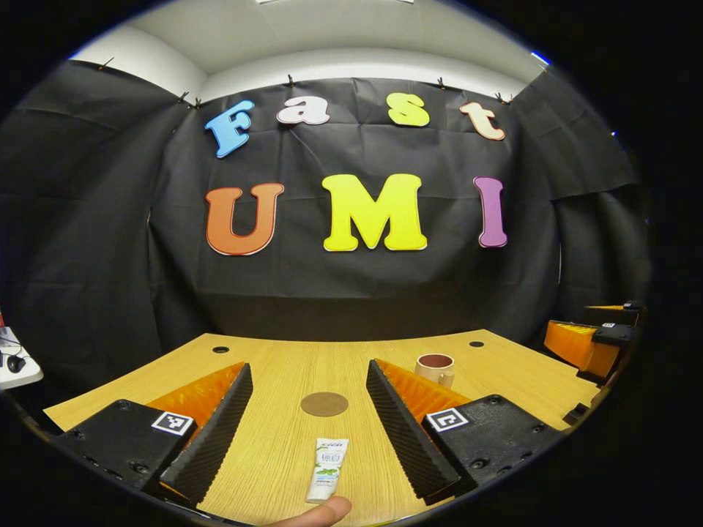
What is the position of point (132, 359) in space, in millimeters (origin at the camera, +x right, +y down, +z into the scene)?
(-693, 360, 442)

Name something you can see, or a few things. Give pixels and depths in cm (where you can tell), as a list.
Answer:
- round brown coaster [324,404]: 36.9 cm
- wooden desktop [285,366]: 53.0 cm
- white toothpaste tube [326,468]
- beige cup [435,368]

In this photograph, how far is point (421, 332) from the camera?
0.776 meters

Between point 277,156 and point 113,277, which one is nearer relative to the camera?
point 113,277

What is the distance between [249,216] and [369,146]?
51.6 cm

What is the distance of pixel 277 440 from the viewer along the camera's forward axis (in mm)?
246

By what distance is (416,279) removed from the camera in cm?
74.5

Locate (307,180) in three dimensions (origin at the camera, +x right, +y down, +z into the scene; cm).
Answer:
(-14.2, -32.5, 74.6)

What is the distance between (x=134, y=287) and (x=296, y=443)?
702mm

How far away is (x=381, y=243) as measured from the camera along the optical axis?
75.1cm

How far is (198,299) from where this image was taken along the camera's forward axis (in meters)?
0.663

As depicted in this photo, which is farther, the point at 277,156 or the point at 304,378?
the point at 277,156

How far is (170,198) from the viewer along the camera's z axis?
61.0 centimetres

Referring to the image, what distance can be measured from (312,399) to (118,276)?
68.8 centimetres

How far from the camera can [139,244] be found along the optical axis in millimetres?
529

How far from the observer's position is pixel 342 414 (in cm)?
33.9

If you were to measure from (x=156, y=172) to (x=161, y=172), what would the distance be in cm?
2.2

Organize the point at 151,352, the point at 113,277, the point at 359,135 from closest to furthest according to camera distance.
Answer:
the point at 113,277
the point at 151,352
the point at 359,135
